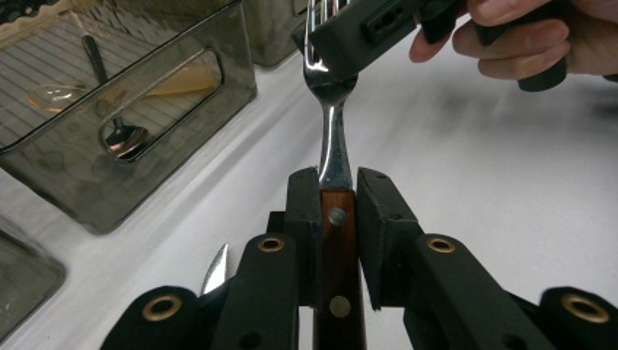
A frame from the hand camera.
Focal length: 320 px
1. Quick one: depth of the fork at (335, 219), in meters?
approximately 0.095 meters
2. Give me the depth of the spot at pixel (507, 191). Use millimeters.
approximately 199 millimeters
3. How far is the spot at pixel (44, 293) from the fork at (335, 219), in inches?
approximately 6.4 inches
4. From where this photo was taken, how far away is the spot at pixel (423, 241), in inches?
approximately 2.8 inches
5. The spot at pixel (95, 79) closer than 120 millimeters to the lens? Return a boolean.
false
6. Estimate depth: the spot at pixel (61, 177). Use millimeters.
approximately 144 millimeters
